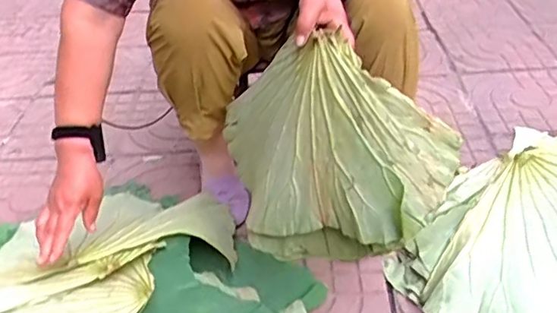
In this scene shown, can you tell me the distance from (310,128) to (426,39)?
1303mm

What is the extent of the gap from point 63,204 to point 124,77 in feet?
2.809

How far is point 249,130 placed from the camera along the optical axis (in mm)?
928

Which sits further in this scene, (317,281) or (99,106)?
(317,281)

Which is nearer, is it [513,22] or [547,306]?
[547,306]

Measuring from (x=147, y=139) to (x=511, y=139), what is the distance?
35.85 inches

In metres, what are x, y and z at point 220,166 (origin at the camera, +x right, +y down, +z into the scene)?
(-0.121, 0.021, 1.165)

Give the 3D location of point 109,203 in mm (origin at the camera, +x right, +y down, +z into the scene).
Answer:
(-339, 95, 1125)

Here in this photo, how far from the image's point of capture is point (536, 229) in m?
1.009

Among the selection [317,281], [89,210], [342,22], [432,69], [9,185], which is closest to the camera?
[342,22]

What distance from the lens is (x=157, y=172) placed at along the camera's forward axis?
4.456 ft

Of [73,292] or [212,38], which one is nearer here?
[73,292]

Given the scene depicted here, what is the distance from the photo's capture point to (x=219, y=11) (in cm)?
89.3

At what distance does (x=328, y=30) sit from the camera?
774mm

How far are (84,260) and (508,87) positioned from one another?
4.227ft

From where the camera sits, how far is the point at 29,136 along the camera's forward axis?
145.2cm

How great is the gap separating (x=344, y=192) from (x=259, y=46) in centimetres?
53.6

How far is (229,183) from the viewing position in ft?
3.835

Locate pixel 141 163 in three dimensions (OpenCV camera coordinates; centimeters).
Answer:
(-33.7, 1.8, 137.8)

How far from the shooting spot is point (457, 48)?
188.2 centimetres

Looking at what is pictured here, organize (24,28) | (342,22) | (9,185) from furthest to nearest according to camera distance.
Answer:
(24,28) → (9,185) → (342,22)

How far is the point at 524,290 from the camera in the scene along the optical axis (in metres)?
1.074
